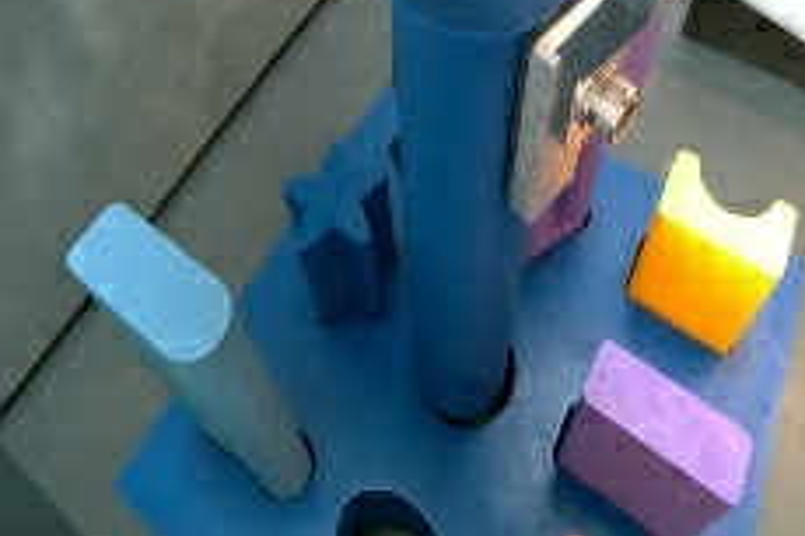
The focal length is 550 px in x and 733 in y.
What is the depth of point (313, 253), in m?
0.218
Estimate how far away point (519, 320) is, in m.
0.253
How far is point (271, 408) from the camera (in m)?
0.180
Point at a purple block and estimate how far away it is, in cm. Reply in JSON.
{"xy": [635, 439], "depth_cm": 17.9}
